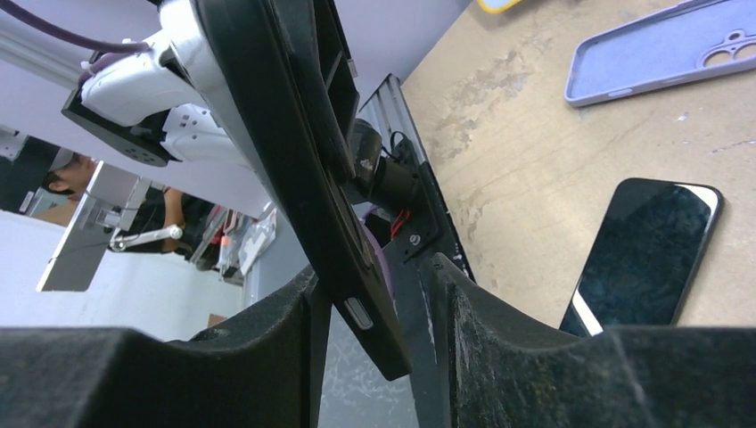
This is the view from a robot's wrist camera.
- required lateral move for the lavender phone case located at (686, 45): right
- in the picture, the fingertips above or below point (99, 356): above
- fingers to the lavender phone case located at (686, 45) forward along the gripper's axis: 8.9 in
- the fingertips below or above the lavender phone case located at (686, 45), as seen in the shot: below
